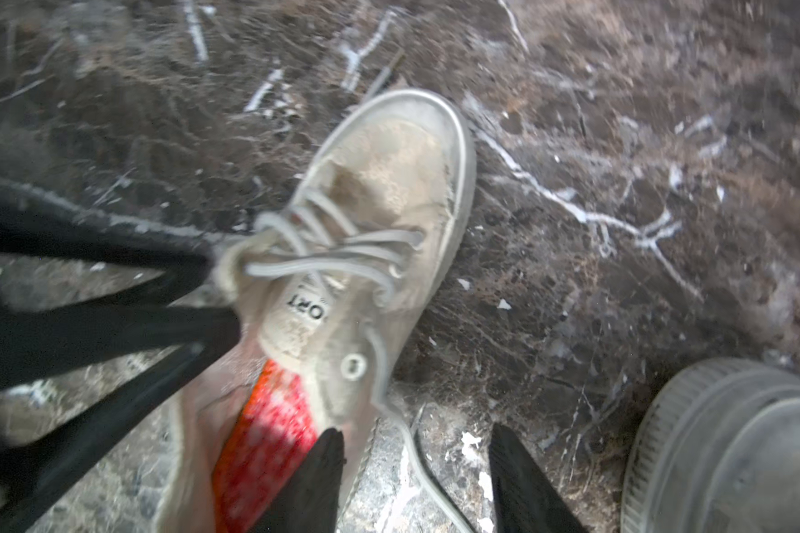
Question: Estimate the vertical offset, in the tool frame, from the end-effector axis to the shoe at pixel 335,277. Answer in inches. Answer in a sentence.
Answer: The gripper's vertical error to the shoe at pixel 335,277, expressed in its own frame, is 1.2 inches up.

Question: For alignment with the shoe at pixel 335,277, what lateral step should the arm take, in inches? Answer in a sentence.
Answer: Centering the tool tip on the shoe at pixel 335,277 calls for a sideways translation of 1.2 inches left.

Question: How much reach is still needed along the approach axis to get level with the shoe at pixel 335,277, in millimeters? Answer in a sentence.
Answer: For the fingertips to be even with the shoe at pixel 335,277, the arm must advance 47 millimeters.

